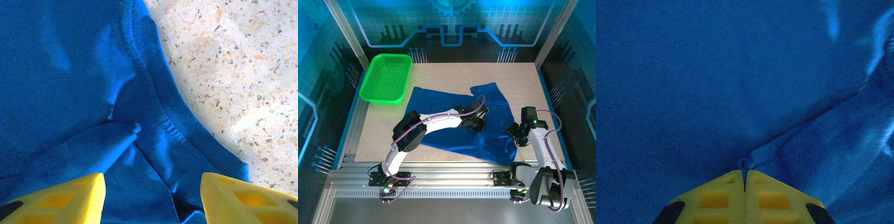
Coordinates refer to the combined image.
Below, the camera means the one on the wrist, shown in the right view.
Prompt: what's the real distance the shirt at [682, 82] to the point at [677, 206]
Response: 0.077 metres.

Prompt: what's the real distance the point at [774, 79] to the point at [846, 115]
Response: 0.066 metres.

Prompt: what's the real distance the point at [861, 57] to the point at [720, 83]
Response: 0.126 metres.

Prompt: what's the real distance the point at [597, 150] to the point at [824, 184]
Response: 0.147 metres.

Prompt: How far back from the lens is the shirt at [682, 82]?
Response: 0.118 metres.

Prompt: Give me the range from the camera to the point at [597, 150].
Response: 0.105 metres.

